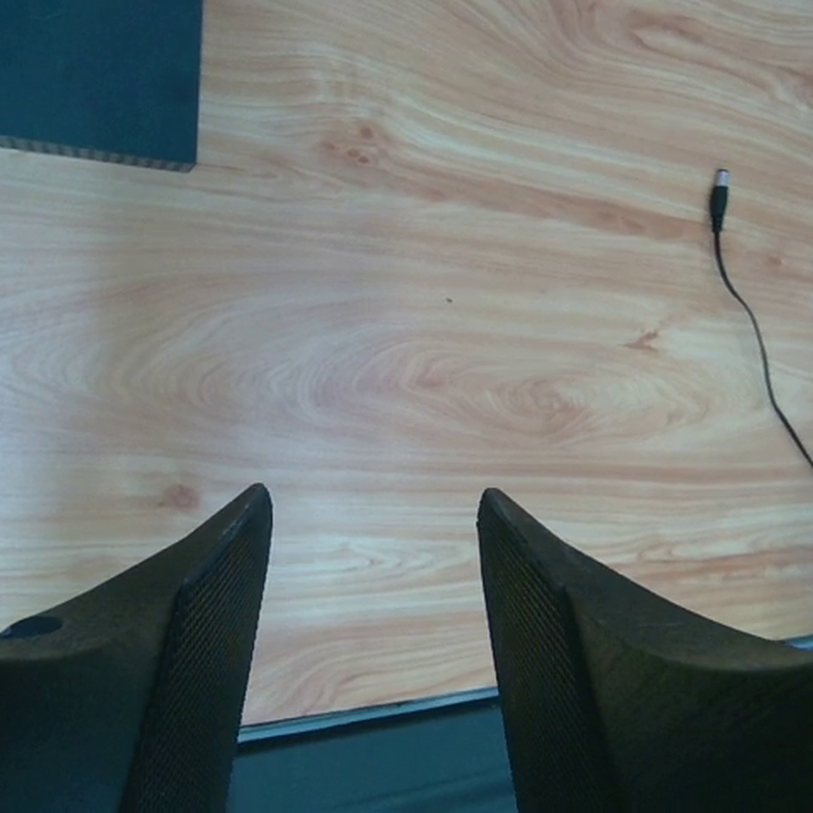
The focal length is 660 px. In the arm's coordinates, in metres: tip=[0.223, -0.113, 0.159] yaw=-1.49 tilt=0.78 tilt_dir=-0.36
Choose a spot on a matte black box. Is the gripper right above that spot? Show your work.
Matte black box: pixel (65, 77)
Going straight down, the gripper lands at: (242, 403)
Offset right in the image ~ -0.062 m
Offset up in the image ~ 0.117 m
Image right, in the arm's axes = (cos(yaw), sin(yaw)) = (cos(-1.49), sin(-1.49)) = (0.081, -0.997)
Image up, in the arm's axes = (-sin(yaw), cos(yaw)) = (0.997, 0.081)
Move = offset right * image right + offset up * image up = -0.062 * (0.081, -0.997) + 0.117 * (0.997, 0.081) = (0.112, 0.071) m
Target = tip + move = (0.223, -0.113) + (0.112, 0.071) = (0.335, -0.042) m
Length of the move = sqrt(0.112**2 + 0.071**2) = 0.133 m
Lined up (within 0.02 m)? 0.133 >= 0.02, so no
